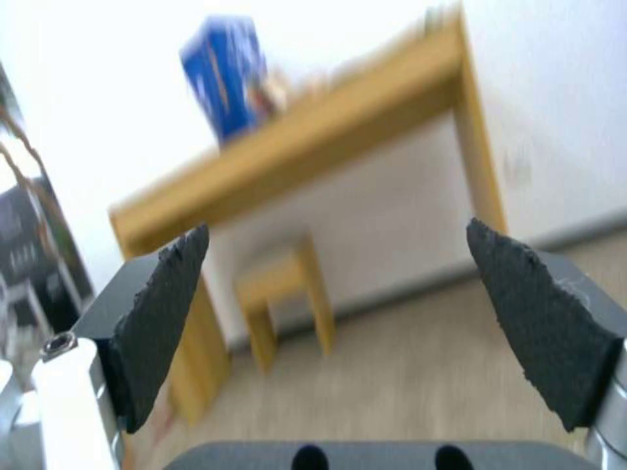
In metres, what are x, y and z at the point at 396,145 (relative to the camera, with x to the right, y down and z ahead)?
(0.363, -0.304, 1.425)

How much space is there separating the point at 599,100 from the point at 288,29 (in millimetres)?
1225

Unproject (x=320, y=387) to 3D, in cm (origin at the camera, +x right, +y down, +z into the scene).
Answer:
(2.2, 44.5, 125.0)

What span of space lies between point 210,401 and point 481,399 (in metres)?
1.212

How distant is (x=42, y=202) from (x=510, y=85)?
10.164 ft

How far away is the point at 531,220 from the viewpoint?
4.322 ft

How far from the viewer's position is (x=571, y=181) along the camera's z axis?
1253mm

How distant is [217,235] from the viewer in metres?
1.748

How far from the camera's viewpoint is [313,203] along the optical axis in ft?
5.169

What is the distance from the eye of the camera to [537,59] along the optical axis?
1.191 meters

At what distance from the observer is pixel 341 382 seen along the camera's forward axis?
121.5 cm

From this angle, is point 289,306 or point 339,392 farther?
point 289,306

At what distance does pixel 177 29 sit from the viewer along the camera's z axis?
61.13 inches

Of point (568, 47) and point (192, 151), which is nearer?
point (568, 47)

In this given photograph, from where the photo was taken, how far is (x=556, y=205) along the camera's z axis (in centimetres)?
128.3

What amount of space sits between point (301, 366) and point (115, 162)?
1.379 m

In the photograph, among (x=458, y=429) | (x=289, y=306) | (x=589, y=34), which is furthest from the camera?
(x=289, y=306)

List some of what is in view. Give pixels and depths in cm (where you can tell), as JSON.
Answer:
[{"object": "low stool", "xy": [287, 294]}, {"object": "blue box", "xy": [226, 74], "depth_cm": 114.2}]
